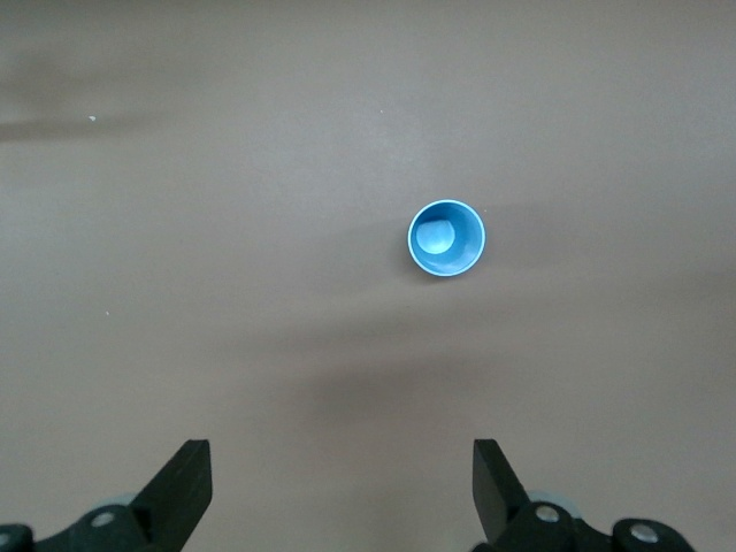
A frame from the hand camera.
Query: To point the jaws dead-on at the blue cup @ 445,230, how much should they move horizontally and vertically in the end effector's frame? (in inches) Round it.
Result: right 4 inches, up 4 inches
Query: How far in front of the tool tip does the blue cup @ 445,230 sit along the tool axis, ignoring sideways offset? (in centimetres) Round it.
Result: 41 centimetres
